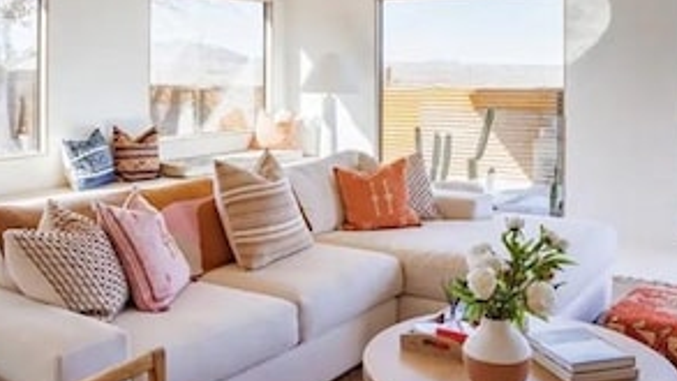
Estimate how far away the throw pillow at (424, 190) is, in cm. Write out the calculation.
Edge pixels: (412, 153), (427, 220)
Actual span ≈ 40.9 cm
Span in the image = sqrt((427 - 412)^2 + (220 - 153)^2) = 69 px
Focal length ≈ 730 px
Distance from the camera = focal length * actual span / span in the image = 730 * 40.9 / 69 = 432.7 cm
